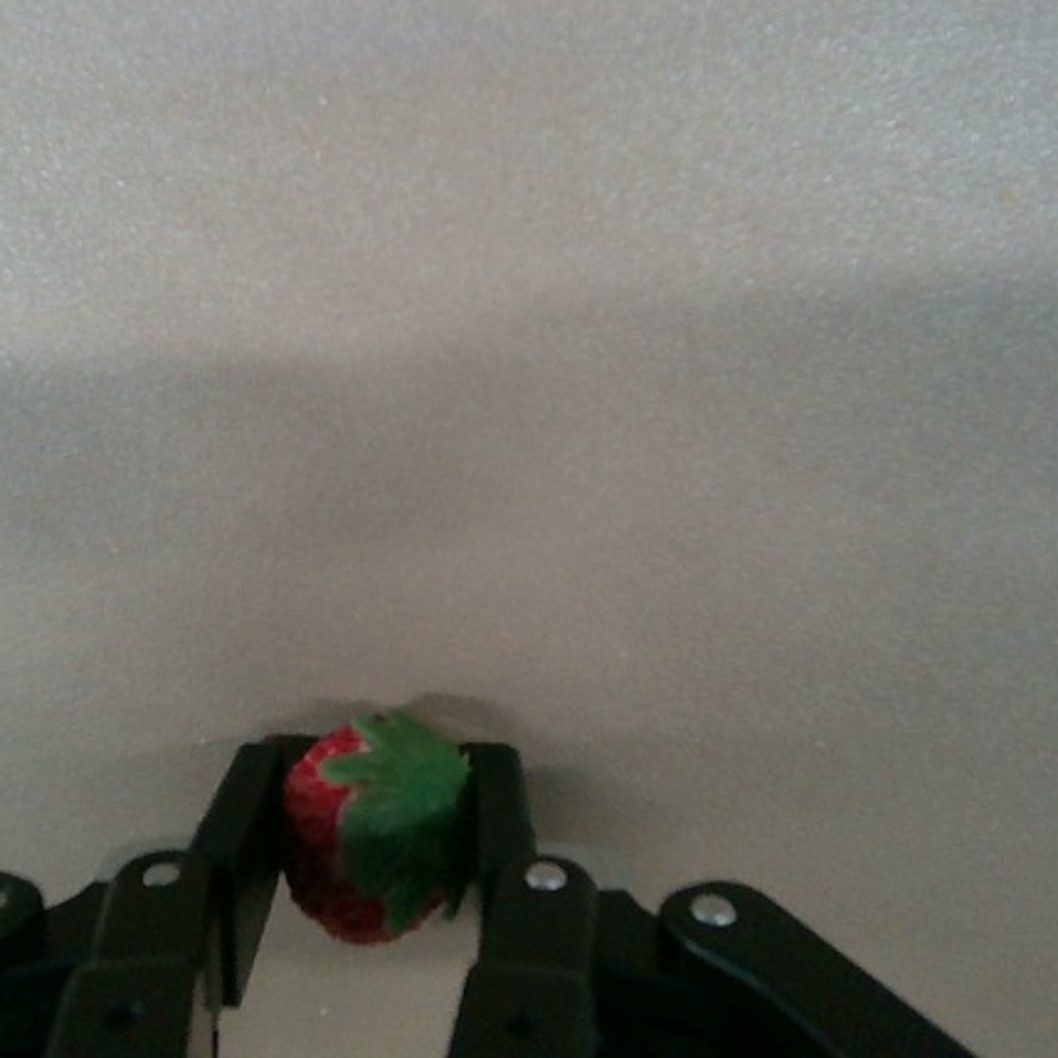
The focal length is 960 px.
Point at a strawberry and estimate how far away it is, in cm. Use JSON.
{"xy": [371, 800], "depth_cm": 13.8}
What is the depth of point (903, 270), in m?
0.133
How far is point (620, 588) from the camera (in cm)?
14.6
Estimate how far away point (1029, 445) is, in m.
0.137
